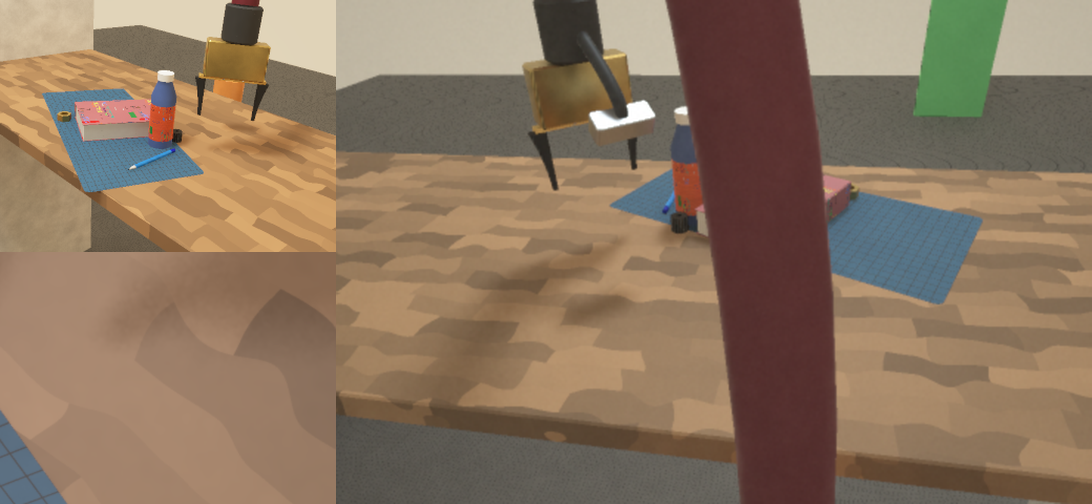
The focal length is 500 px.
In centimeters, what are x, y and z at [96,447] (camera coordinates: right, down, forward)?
(-2.7, 2.6, 19.1)

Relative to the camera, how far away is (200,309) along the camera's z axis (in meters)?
0.165

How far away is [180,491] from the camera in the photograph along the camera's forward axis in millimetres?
202

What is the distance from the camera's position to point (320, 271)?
0.161m

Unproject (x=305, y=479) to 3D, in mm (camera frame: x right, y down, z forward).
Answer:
(54, 40, 200)

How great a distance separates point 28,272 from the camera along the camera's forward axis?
0.516ft

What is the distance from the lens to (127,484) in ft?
0.655

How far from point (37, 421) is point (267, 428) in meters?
0.085

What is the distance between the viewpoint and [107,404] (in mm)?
182

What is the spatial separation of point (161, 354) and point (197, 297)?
23 millimetres

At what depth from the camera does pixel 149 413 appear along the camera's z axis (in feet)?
0.603

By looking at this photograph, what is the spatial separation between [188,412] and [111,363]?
34 millimetres

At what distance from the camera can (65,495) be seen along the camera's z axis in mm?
202

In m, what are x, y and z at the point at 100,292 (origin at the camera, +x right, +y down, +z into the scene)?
(-0.022, -0.028, 0.161)

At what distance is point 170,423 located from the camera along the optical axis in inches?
7.33
